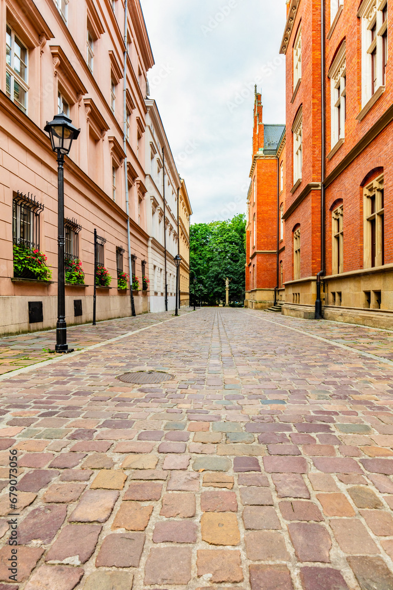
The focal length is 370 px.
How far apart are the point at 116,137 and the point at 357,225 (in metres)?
11.3

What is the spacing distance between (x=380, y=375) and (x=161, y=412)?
2.92 metres

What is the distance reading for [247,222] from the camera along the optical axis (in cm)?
4769

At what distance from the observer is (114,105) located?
18125 mm

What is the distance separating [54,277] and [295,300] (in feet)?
42.0

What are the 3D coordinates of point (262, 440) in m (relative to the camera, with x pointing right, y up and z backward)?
(0.48, -1.05, -2.65)

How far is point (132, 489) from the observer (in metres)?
1.99

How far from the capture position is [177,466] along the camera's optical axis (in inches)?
88.7

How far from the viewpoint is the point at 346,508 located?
1.81 metres

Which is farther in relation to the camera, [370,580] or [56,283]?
[56,283]

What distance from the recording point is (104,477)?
83.1 inches

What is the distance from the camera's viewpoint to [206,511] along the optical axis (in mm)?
1789

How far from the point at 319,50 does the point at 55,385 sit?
18.0 metres

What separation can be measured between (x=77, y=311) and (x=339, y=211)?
10.4m

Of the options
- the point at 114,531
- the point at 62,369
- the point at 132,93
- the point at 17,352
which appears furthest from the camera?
the point at 132,93

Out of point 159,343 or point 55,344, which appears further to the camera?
point 159,343

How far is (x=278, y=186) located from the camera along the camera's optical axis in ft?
106

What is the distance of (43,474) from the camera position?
2131 mm

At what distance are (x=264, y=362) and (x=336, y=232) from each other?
423 inches

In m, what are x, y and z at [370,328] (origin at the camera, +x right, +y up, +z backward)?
(4.83, -0.93, -10.20)

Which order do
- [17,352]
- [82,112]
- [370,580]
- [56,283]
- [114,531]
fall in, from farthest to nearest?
[82,112], [56,283], [17,352], [114,531], [370,580]

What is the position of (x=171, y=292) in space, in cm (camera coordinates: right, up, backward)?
(-240, 25, -3478)

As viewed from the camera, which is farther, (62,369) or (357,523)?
(62,369)
